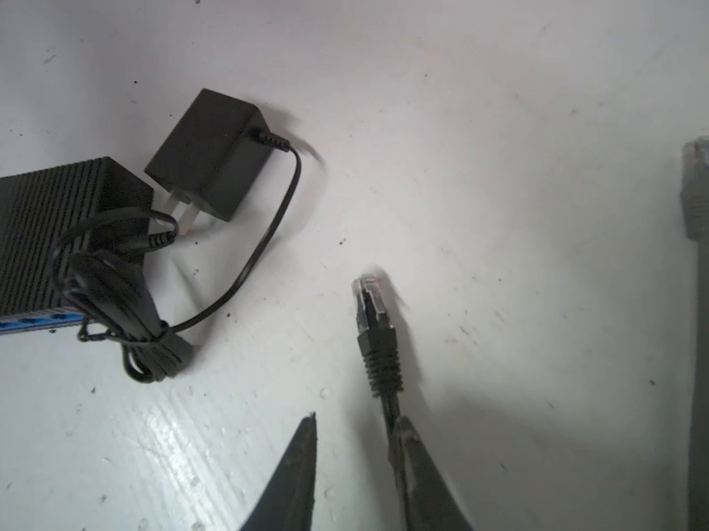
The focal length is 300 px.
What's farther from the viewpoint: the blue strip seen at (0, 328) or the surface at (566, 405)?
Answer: Farther: the blue strip seen at (0, 328)
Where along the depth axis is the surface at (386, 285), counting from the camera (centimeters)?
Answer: Somewhere near 13.1 centimeters.
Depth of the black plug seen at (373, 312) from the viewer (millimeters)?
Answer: It's about 119 millimeters away.
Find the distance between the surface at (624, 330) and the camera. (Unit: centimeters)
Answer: It's 11.6 centimeters away.
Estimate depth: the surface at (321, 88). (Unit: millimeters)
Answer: Close to 171 millimeters.
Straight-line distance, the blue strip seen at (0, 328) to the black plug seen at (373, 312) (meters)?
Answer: Best guess: 0.168 meters.
